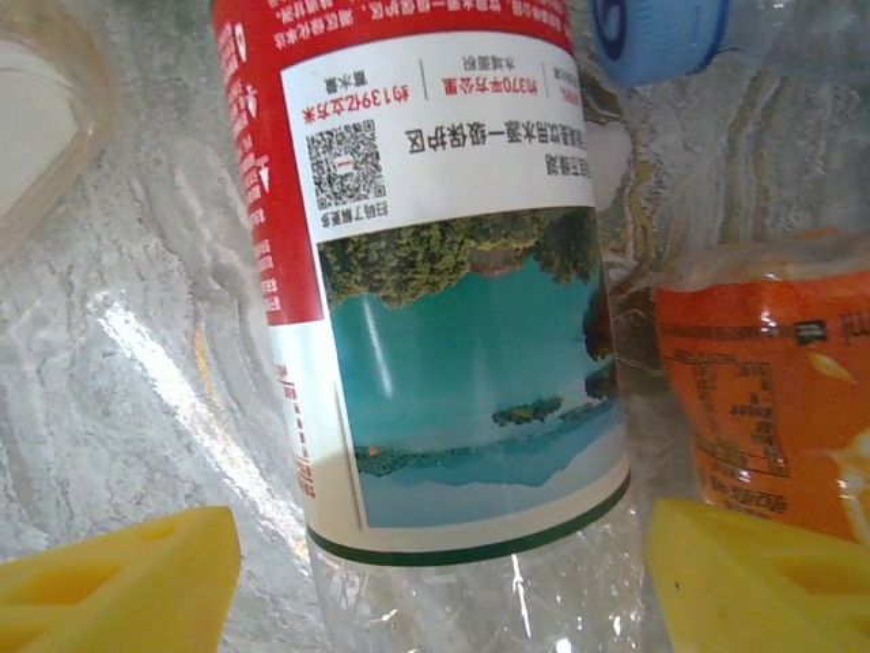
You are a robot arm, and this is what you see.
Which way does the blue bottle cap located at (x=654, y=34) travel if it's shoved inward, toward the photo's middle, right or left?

Left.

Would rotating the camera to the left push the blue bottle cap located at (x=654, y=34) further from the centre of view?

Yes.

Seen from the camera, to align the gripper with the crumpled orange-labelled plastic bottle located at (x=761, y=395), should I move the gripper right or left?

Right.

